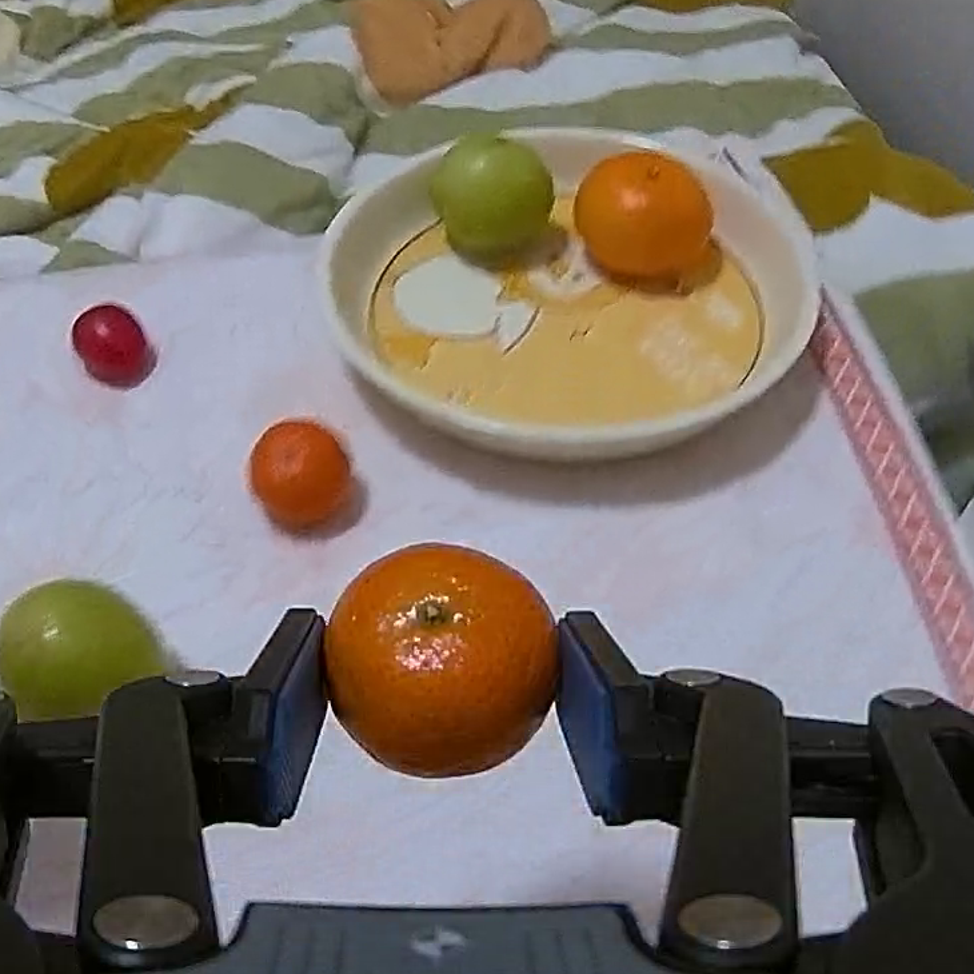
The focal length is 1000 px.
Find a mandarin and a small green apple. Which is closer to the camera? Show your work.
Mandarin: at (442, 659), depth ≈ 12.2 cm
Small green apple: at (493, 196), depth ≈ 41.4 cm
Depths: 12.2 < 41.4
Closer: mandarin
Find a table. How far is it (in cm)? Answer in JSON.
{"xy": [687, 550], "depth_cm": 32.9}
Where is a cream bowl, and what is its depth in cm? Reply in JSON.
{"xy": [789, 323], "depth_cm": 37.1}
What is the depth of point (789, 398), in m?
0.38
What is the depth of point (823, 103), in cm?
86.1
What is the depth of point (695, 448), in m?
0.36
